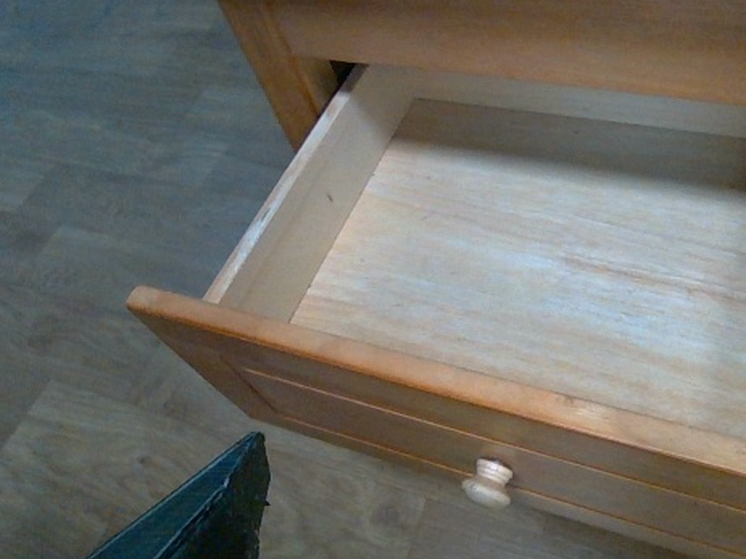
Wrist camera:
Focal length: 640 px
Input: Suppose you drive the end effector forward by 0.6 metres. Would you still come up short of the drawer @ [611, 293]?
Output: No
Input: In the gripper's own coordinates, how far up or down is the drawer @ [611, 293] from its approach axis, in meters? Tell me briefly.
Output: It's 0.121 metres down.
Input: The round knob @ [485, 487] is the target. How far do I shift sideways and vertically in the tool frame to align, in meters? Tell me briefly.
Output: The gripper should go 0.001 metres right and 0.158 metres down.
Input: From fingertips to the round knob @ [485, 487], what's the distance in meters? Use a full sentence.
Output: The Euclidean distance from the gripper fingertips to the round knob @ [485, 487] is 0.215 metres.
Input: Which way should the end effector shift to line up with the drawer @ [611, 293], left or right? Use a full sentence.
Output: The lateral correction needed for the drawer @ [611, 293] is to the right.
